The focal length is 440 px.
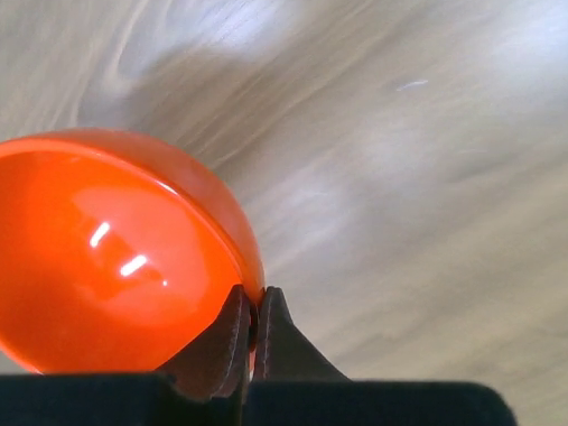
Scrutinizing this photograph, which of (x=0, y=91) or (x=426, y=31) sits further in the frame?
(x=0, y=91)

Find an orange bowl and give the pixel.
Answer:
[85,257]

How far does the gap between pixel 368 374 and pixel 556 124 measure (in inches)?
7.29

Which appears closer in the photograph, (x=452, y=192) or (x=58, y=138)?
(x=58, y=138)

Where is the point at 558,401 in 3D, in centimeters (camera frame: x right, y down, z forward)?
(18.8, 12.9, 29.2)

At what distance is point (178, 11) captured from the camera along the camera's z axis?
0.201m

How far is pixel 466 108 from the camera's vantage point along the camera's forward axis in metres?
0.212

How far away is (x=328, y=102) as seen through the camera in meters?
0.215

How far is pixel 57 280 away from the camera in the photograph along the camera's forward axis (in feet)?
0.542

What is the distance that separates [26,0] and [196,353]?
198mm

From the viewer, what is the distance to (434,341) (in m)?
0.274

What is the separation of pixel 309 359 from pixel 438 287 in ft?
0.635

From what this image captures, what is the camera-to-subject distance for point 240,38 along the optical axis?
0.672 ft

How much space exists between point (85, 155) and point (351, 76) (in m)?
0.135

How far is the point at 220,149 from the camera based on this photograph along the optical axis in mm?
228

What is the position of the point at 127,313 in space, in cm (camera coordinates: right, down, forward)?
(-6.4, 4.1, 17.4)

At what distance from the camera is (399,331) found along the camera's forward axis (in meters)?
0.272

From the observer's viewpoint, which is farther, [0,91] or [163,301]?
[0,91]
